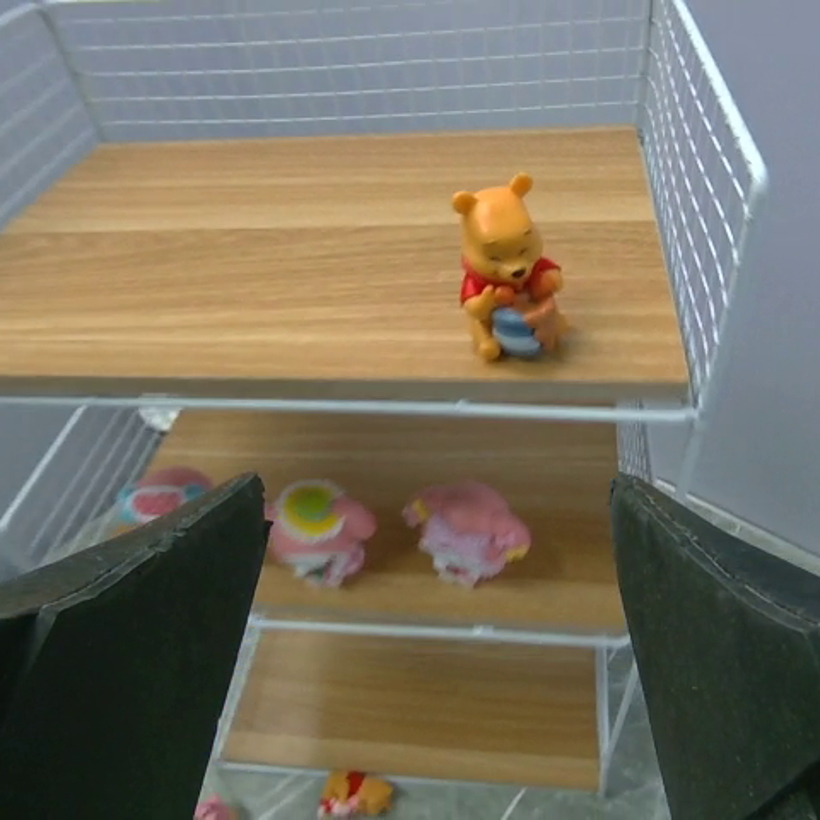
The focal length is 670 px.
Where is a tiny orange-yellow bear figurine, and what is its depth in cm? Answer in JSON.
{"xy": [511, 282], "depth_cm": 19.6}
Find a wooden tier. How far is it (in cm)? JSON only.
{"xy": [265, 269], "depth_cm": 26.1}
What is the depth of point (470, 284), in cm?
20.3
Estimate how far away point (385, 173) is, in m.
0.314
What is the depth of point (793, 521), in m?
0.611
